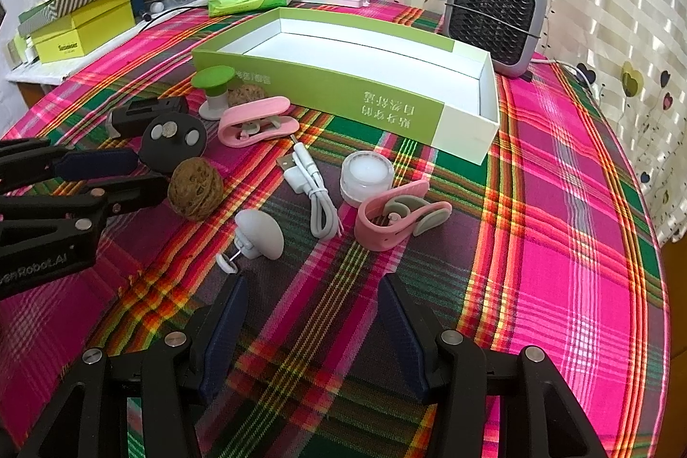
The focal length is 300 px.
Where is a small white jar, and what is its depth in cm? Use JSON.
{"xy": [368, 177], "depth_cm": 14.3}
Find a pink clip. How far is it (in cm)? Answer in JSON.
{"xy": [396, 220], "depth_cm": 12.9}
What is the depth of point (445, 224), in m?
0.146
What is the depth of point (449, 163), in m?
0.173
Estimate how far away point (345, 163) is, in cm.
15.0
